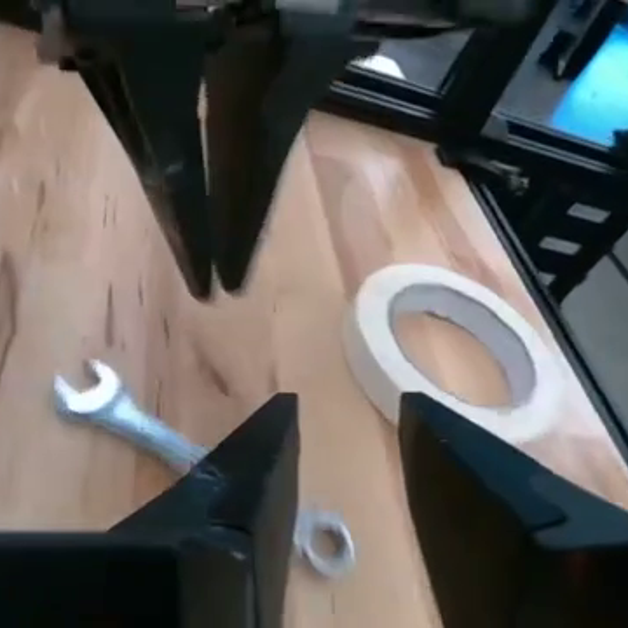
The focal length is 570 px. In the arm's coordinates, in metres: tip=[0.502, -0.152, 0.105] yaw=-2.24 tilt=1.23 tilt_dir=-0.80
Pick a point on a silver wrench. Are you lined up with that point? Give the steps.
Silver wrench: at (143, 424)
Spot straight below the gripper: (230, 620)
Offset right in the image ≈ -0.041 m
Offset up in the image ≈ 0.061 m
Image right, in the arm's axes = (cos(yaw), sin(yaw)) = (cos(-2.24), sin(-2.24)) = (-0.620, -0.784)
Image up, in the arm's axes = (-sin(yaw), cos(yaw)) = (0.784, -0.620)
Move = offset right × image right + offset up × image up = -0.041 × (-0.620, -0.784) + 0.061 × (0.784, -0.620) = (0.073, -0.006) m
New position = tip + move = (0.502, -0.152) + (0.073, -0.006) = (0.575, -0.158) m
Distance to move = √(0.073² + (-0.006)²) = 0.073 m
Lined up (within 0.02 m)? 0.073 ≥ 0.02, so no
